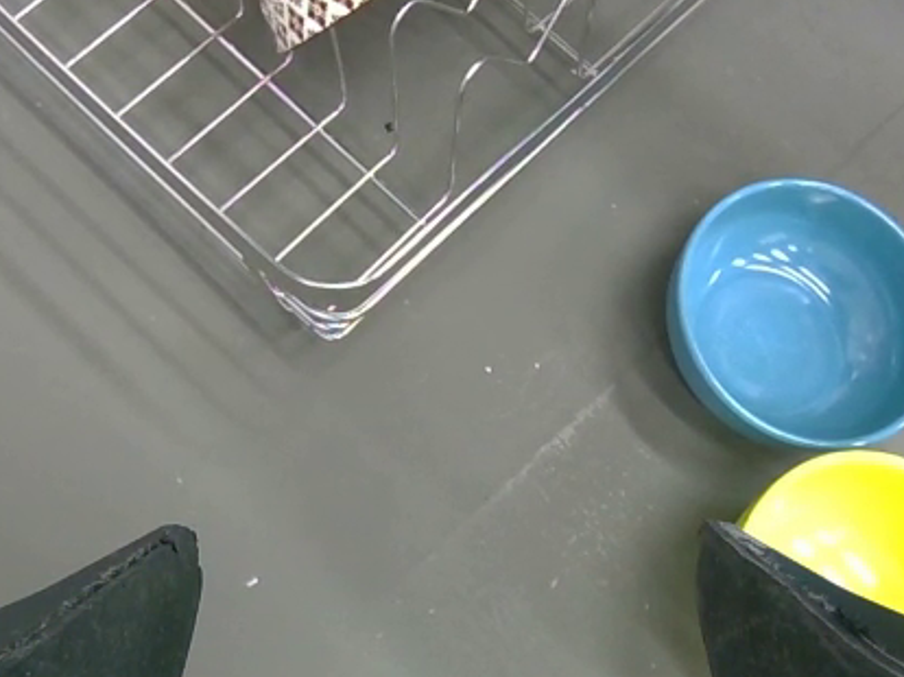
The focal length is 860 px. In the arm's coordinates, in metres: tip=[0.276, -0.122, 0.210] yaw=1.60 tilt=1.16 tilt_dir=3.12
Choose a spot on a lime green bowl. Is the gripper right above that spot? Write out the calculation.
Lime green bowl: at (870, 520)
Spot straight below the gripper: (394, 622)
Gap right in the picture ≈ 0.185 m
Gap up in the picture ≈ 0.038 m
Picture right, in the arm's axes = (cos(yaw), sin(yaw)) = (cos(1.60), sin(1.60)) = (-0.029, 1.000)
Picture up, in the arm's axes = (-sin(yaw), cos(yaw)) = (-1.000, -0.029)
Move = gap right × picture right + gap up × picture up = 0.185 × (-0.029, 1.000) + 0.038 × (-1.000, -0.029) = (-0.043, 0.184) m
Target = tip + move = (0.276, -0.122) + (-0.043, 0.184) = (0.233, 0.062) m
Distance to move = √((-0.043)² + 0.184²) = 0.189 m
Lined up (within 0.02 m)? 0.189 ≥ 0.02, so no
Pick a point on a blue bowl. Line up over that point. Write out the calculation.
Blue bowl: at (806, 304)
Spot straight below the gripper: (394, 622)
Gap right in the picture ≈ 0.182 m
Gap up in the picture ≈ 0.139 m
Picture right, in the arm's axes = (cos(yaw), sin(yaw)) = (cos(1.60), sin(1.60)) = (-0.029, 1.000)
Picture up, in the arm's axes = (-sin(yaw), cos(yaw)) = (-1.000, -0.029)
Move = gap right × picture right + gap up × picture up = 0.182 × (-0.029, 1.000) + 0.139 × (-1.000, -0.029) = (-0.144, 0.178) m
Target = tip + move = (0.276, -0.122) + (-0.144, 0.178) = (0.132, 0.056) m
Distance to move = √((-0.144)² + 0.178²) = 0.229 m
Lined up already (within 0.02 m)? 0.229 ≥ 0.02, so no
